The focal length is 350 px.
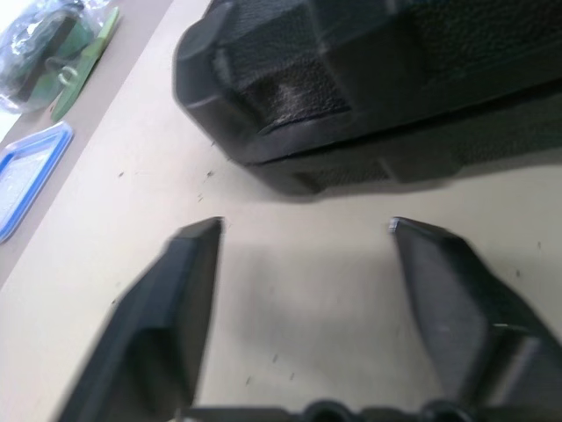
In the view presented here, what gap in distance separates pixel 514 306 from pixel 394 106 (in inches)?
1.86

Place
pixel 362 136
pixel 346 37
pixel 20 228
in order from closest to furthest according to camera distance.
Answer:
pixel 346 37 → pixel 362 136 → pixel 20 228

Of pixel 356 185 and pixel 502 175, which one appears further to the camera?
pixel 356 185

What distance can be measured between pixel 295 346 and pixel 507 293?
6.0cm

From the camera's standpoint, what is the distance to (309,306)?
10.8 centimetres

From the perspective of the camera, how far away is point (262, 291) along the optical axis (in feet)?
0.387

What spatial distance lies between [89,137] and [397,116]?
29.8 centimetres

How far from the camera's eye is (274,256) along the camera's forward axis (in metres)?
0.123

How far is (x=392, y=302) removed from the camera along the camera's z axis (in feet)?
0.312

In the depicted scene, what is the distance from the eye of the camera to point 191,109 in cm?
10.1

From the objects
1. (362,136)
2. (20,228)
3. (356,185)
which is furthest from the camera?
(20,228)

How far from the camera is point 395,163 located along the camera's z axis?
0.095 meters

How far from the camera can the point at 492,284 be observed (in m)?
0.068

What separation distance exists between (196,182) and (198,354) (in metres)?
0.106

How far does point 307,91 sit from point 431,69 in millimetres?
29

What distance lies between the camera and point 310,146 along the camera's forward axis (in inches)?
3.81

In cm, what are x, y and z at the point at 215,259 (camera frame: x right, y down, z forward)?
(-1.9, 1.4, 10.2)

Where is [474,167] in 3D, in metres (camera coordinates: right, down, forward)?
(0.056, -0.013, 0.100)

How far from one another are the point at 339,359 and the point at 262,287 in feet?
0.117

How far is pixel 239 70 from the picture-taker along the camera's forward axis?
0.294ft

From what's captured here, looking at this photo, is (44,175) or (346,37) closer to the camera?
(346,37)

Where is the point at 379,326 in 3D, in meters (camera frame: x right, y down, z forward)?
(0.027, 0.031, 0.094)

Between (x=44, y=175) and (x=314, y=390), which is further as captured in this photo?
(x=44, y=175)
